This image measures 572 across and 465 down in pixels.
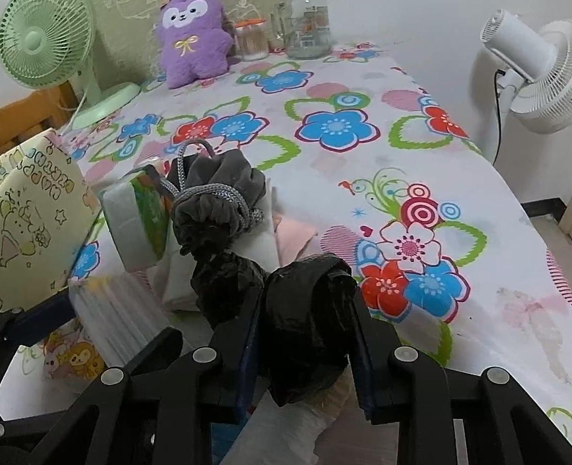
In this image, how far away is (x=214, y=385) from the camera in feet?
0.233

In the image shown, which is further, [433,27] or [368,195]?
[433,27]

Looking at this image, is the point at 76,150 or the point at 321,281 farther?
the point at 76,150

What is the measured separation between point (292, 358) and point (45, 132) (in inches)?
10.42

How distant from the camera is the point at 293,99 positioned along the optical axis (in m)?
0.351

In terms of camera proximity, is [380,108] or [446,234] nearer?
[446,234]

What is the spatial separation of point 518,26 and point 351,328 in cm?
64.7

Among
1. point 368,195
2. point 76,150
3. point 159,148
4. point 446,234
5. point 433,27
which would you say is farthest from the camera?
point 433,27

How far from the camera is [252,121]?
32.7 centimetres

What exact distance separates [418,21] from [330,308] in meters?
0.696

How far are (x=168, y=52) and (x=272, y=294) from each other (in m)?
0.535

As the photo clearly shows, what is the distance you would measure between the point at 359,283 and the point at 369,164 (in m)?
0.113

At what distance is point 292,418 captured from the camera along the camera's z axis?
0.116 metres

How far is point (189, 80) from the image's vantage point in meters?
0.489

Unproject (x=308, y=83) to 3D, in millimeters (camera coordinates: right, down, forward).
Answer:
(29, -202, 383)

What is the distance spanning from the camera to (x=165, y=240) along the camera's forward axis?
0.179 metres

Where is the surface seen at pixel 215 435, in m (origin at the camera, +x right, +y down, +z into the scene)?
(-0.036, 0.099, 0.123)

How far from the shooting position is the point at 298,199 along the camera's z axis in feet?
0.737

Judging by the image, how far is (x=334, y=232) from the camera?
19.7 centimetres

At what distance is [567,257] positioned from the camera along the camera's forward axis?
2.736 feet

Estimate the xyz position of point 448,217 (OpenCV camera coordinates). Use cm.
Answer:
(10.9, -0.9, 18.7)

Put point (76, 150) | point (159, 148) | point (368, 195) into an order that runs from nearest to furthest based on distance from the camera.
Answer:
point (368, 195) < point (159, 148) < point (76, 150)

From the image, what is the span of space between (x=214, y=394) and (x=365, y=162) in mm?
215
